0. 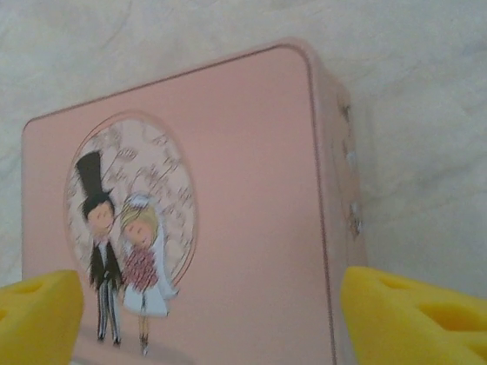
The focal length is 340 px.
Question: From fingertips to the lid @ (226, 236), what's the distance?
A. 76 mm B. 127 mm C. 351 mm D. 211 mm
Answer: A. 76 mm

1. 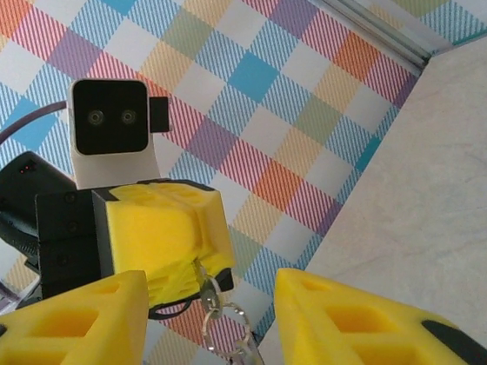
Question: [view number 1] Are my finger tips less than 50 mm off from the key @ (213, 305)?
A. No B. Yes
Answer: B. Yes

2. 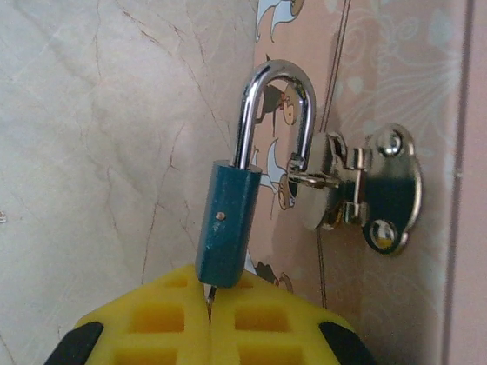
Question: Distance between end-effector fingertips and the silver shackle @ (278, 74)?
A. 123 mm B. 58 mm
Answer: B. 58 mm

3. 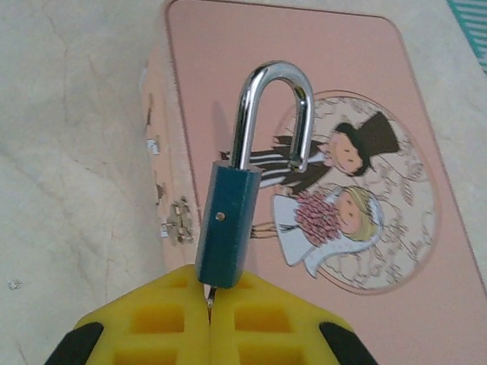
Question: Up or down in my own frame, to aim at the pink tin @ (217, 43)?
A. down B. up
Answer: B. up

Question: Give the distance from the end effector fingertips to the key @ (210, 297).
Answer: 19 mm.

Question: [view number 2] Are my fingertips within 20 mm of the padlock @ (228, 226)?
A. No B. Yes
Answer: A. No

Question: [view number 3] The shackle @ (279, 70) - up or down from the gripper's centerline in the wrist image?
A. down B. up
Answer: B. up

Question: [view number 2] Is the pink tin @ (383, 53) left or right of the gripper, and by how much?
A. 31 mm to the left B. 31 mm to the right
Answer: B. 31 mm to the right

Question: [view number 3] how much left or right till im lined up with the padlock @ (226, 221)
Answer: 3 mm to the right.

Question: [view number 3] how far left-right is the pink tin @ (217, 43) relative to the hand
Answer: 5 mm to the right.

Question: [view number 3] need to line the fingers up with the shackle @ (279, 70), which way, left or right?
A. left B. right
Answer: B. right

